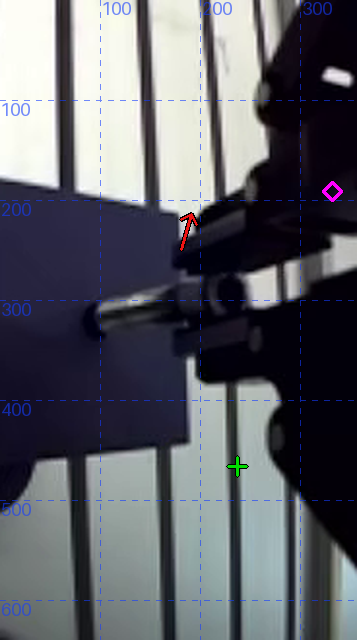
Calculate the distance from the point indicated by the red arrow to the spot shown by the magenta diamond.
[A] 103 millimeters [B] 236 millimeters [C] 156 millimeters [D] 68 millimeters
B
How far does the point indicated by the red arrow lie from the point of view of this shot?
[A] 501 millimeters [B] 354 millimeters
B
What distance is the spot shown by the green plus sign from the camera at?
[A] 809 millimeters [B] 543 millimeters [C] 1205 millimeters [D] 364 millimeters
D
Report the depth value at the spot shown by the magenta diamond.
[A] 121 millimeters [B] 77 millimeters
A
